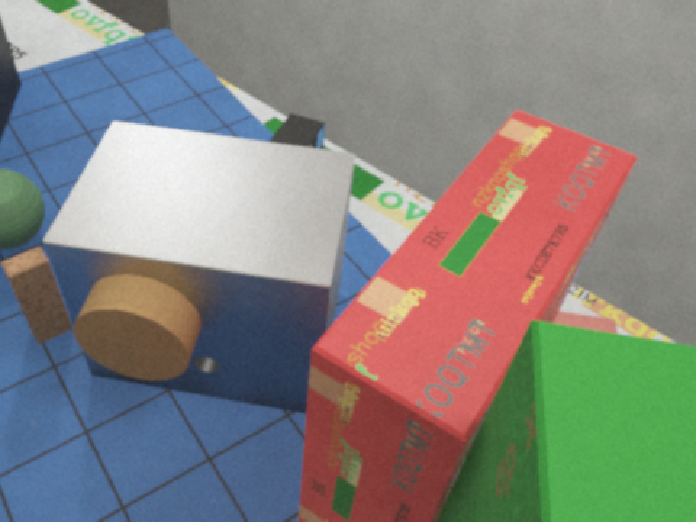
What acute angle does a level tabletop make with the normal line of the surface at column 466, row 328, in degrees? 90
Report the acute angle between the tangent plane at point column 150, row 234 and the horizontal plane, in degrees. 0
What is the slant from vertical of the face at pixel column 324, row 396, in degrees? 0
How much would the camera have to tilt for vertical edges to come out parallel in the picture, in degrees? 48
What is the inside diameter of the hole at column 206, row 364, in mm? 11
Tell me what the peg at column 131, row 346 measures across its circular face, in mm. 46
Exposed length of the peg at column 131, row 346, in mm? 17
